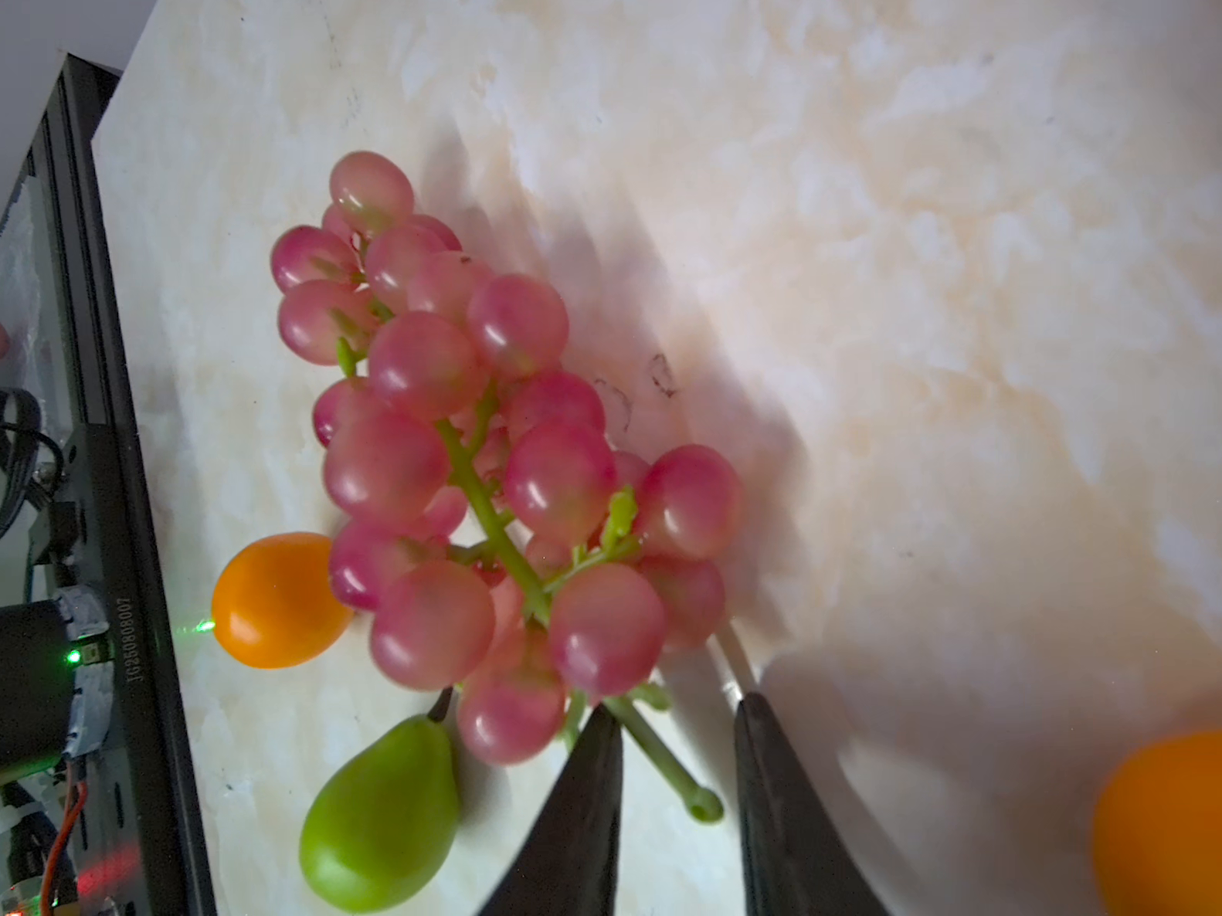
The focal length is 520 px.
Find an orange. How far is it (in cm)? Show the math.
Position in the image: (277, 612)
Endpoints: (258, 540), (296, 664)
Apparent size = sqrt((296 - 258)**2 + (664 - 540)**2) = 130 px
True size ~ 3.2 cm
Depth = focal length * true size / apparent size = 520 * 3.2 / 130 = 12.8 cm
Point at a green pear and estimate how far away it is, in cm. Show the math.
Position in the image: (385, 811)
Endpoints: (341, 768), (437, 871)
Apparent size = sqrt((437 - 341)**2 + (871 - 768)**2) = 141 px
True size ~ 3.1 cm
Depth = focal length * true size / apparent size = 520 * 3.1 / 141 = 11.4 cm
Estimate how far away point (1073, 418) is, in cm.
7.7
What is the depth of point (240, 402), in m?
0.192
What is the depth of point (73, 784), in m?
0.208
